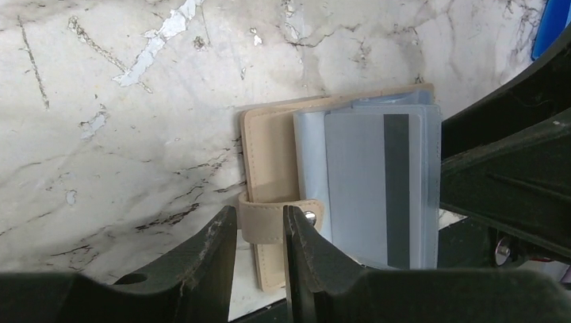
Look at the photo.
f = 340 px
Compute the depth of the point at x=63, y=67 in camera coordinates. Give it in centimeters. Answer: Around 12.8 cm.
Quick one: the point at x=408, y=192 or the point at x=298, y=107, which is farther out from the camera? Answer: The point at x=298, y=107.
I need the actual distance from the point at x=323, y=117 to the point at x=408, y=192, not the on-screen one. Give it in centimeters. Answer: Around 5.7 cm.
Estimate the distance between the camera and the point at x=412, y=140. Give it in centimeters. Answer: Around 15.7 cm.
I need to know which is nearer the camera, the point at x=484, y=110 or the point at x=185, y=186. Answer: The point at x=185, y=186.
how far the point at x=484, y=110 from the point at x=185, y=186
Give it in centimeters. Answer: Around 17.4 cm.
